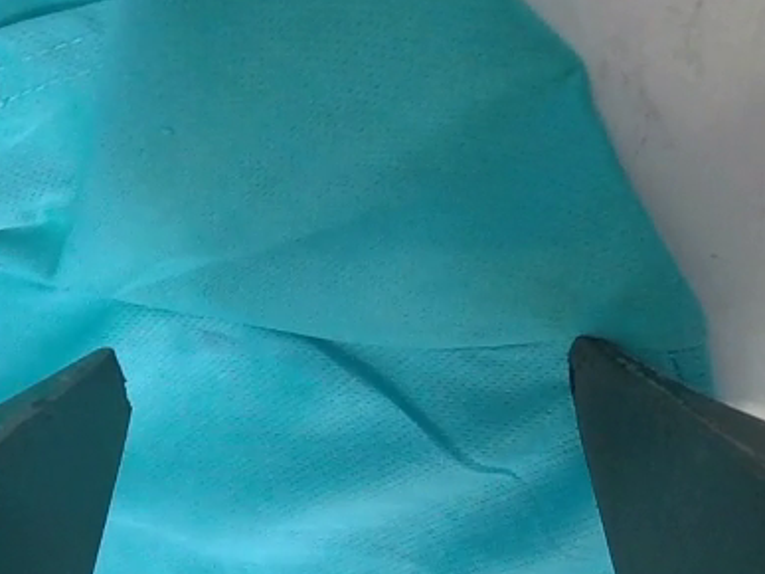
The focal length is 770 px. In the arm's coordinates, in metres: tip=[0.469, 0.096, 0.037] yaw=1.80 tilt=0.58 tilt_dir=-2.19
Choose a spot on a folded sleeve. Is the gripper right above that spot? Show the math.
Folded sleeve: pixel (315, 179)
Where the gripper would land: (379, 323)
Gap right in the picture ≈ -0.013 m
Gap up in the picture ≈ 0.031 m
Picture right, in the arm's axes = (cos(yaw), sin(yaw)) = (cos(1.80), sin(1.80)) = (-0.227, 0.974)
Picture up, in the arm's axes = (-sin(yaw), cos(yaw)) = (-0.974, -0.227)
Move = gap right × picture right + gap up × picture up = -0.013 × (-0.227, 0.974) + 0.031 × (-0.974, -0.227) = (-0.027, -0.020) m
Goal = tip + move = (0.469, 0.096) + (-0.027, -0.020) = (0.442, 0.076) m
Length of the move = √((-0.027)² + (-0.020)²) = 0.034 m
Lined up (within 0.02 m)? 0.034 ≥ 0.02, so no
